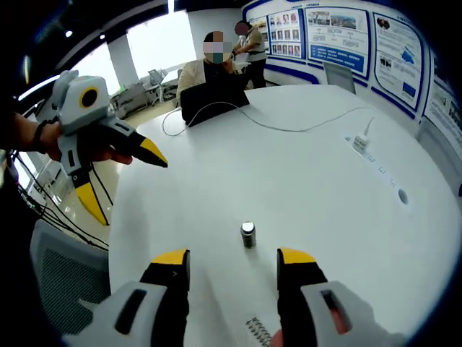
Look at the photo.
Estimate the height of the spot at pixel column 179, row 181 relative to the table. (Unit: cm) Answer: 0.0 centimetres
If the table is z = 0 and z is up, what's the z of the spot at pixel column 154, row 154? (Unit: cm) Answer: 10.0 centimetres
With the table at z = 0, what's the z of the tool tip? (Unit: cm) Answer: 6.4 centimetres
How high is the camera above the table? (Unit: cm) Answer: 19.9 centimetres
